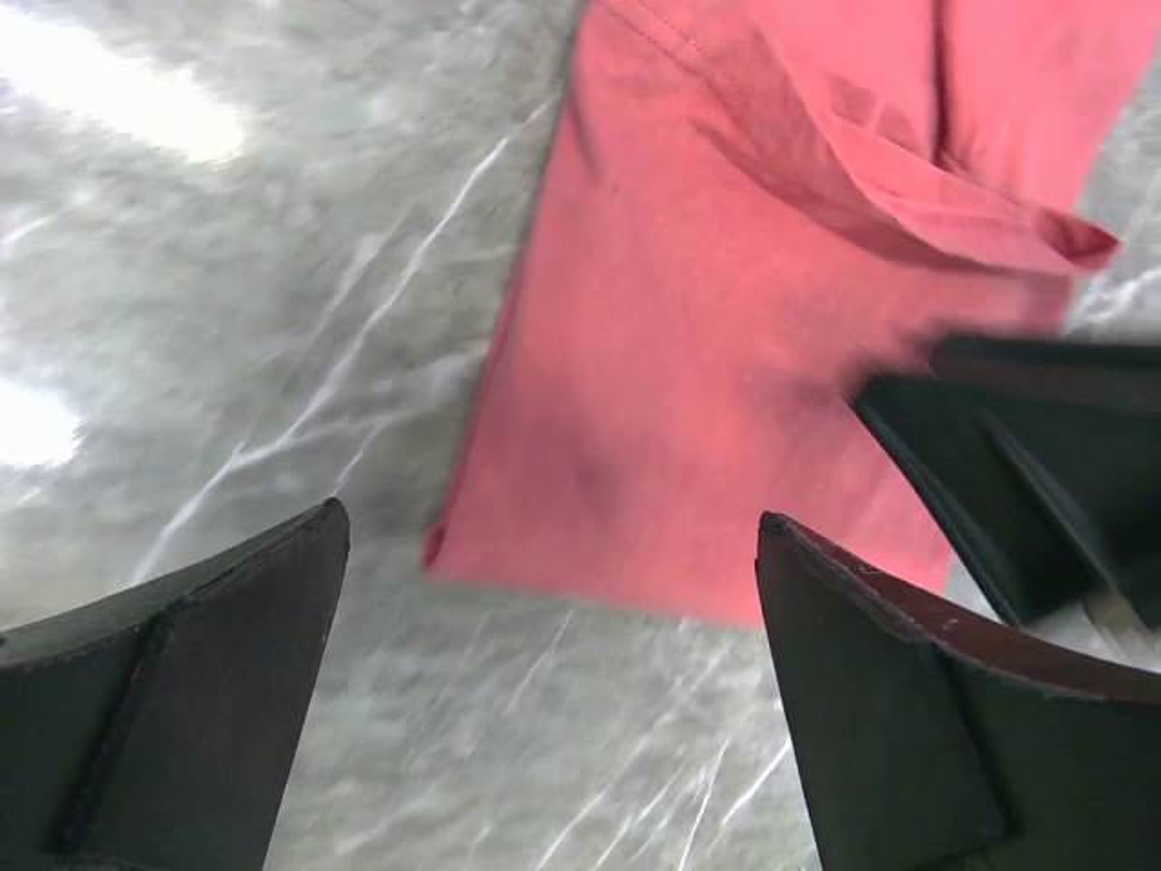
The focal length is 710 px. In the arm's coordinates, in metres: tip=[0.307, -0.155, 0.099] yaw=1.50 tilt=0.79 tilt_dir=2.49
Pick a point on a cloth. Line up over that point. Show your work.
Cloth: pixel (795, 189)
Going straight down, the gripper lands at: (425, 434)
Error right in the picture: about 0.127 m
Error up in the picture: about 0.079 m
Picture right, in the arm's axes = (cos(yaw), sin(yaw)) = (cos(1.50), sin(1.50)) = (0.071, 0.997)
Picture up, in the arm's axes = (-sin(yaw), cos(yaw)) = (-0.997, 0.071)
Move = error right * picture right + error up * picture up = 0.127 * (0.071, 0.997) + 0.079 * (-0.997, 0.071) = (-0.070, 0.132) m
New position = tip + move = (0.307, -0.155) + (-0.070, 0.132) = (0.237, -0.023) m
Length of the move = sqrt((-0.070)^2 + 0.132^2) = 0.149 m
Lined up before moving (within 0.02 m)? 0.149 >= 0.02, so no
